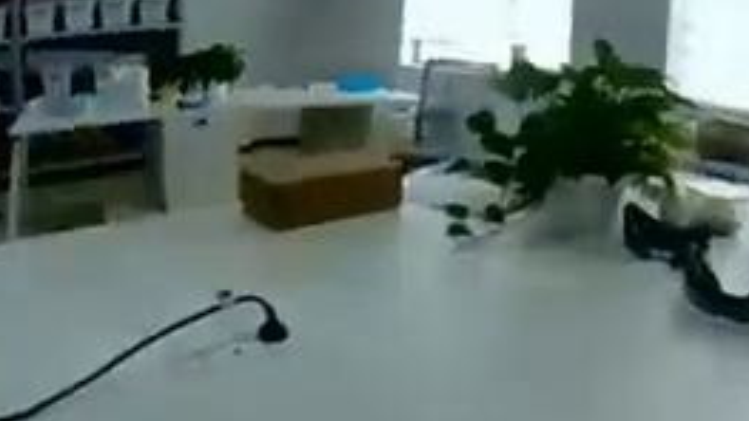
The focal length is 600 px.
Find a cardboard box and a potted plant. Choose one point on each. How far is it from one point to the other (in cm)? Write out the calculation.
Cardboard box: pixel (291, 189), depth ≈ 107.6 cm
Potted plant: pixel (602, 129), depth ≈ 106.0 cm
Gap across the image ≈ 57.7 cm
Depth gap = 107.6 - 106.0 = 1.6 cm
Total distance = sqrt(gap across the image^2 + depth gap^2) = sqrt(57.7^2 + 1.6^2) = 57.7 cm
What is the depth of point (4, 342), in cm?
59.8
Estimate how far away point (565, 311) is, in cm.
82.6
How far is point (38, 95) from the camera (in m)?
4.407
